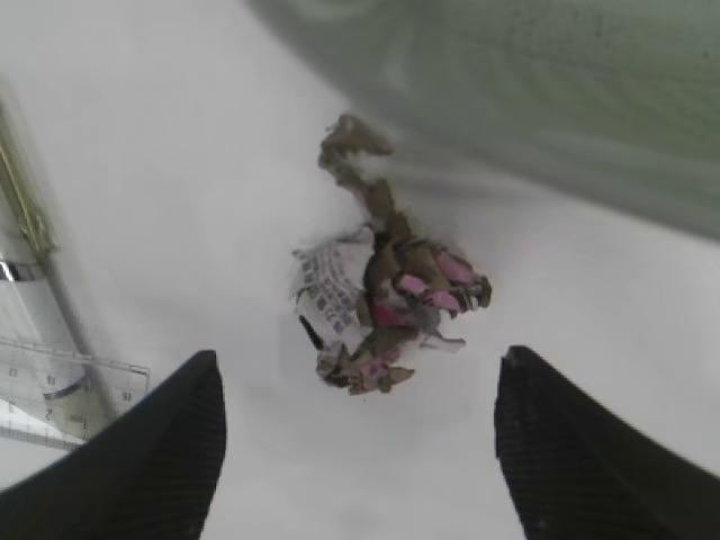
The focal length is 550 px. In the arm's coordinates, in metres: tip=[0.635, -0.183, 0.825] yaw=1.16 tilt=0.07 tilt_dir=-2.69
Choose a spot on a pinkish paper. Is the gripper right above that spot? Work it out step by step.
Pinkish paper: pixel (388, 297)
Going straight down, the gripper lands at: (358, 342)
Gap right in the picture ~ 0.007 m
Gap up in the picture ~ 0.009 m
Picture right, in the arm's axes = (cos(yaw), sin(yaw)) = (cos(1.16), sin(1.16)) = (0.399, 0.917)
Picture up, in the arm's axes = (-sin(yaw), cos(yaw)) = (-0.917, 0.399)
Move = gap right * picture right + gap up * picture up = 0.007 * (0.399, 0.917) + 0.009 * (-0.917, 0.399) = (-0.005, 0.010) m
Target = tip + move = (0.635, -0.183) + (-0.005, 0.010) = (0.630, -0.173) m
Length of the move = sqrt((-0.005)**2 + 0.010**2) = 0.011 m
Lined up (within 0.02 m)? 0.011 < 0.02, so yes
